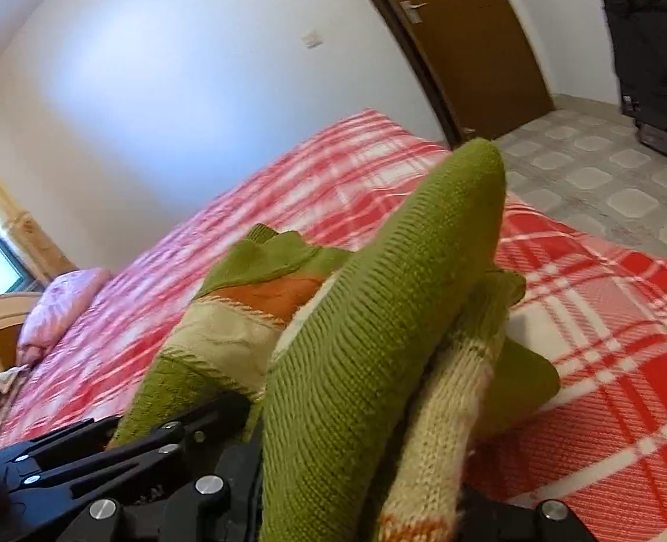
distance from the spot at pixel (x=586, y=206) to the spot at pixel (x=308, y=30)? [m]
1.684 m.
Depth reading at the spot at pixel (x=566, y=273)? [m]
0.182 m.
depth check: the spot at pixel (x=308, y=30) beyond the spot at pixel (x=586, y=206)? (yes/no)
Yes.
Does the spot at pixel (x=509, y=267) or the spot at pixel (x=149, y=67) sit farther from the camera?
The spot at pixel (x=149, y=67).
What's the camera depth reading for the spot at pixel (x=520, y=445)? [m]
0.121 m.
